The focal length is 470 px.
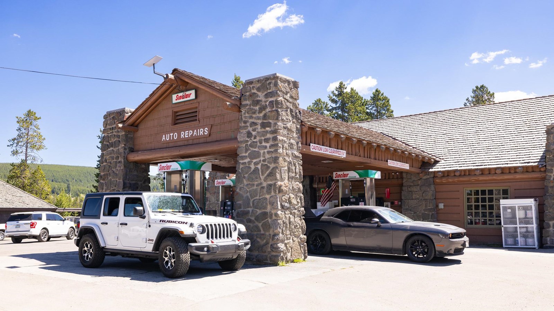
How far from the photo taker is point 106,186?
15844 millimetres

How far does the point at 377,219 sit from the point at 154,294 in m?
6.84

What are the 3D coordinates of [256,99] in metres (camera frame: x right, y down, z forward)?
(-0.53, -1.47, 12.41)

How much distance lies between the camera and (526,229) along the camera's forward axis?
54.2 feet

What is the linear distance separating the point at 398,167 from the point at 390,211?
16.1ft

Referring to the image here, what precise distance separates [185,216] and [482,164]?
13.0 metres

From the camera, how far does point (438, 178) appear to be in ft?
64.0

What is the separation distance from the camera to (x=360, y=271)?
34.5 feet

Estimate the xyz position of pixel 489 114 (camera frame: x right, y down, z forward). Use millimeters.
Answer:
(10022, -1939, 22281)

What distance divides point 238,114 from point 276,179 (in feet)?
7.57

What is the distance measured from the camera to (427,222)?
12531mm

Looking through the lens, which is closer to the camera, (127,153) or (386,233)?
(386,233)

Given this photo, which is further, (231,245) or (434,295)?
(231,245)

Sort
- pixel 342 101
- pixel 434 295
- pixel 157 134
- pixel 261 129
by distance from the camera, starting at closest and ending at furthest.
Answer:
pixel 434 295 < pixel 261 129 < pixel 157 134 < pixel 342 101

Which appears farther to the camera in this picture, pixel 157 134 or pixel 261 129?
pixel 157 134

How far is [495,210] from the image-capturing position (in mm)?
18281

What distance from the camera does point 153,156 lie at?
588 inches

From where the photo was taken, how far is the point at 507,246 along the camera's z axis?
16938 millimetres

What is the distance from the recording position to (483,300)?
7.68m

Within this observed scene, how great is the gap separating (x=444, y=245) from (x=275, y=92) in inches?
224

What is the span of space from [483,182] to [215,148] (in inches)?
443

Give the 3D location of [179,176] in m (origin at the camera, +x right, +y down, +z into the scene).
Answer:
(-2.94, 0.63, 14.20)

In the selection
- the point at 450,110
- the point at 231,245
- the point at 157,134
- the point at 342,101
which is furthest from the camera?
the point at 342,101
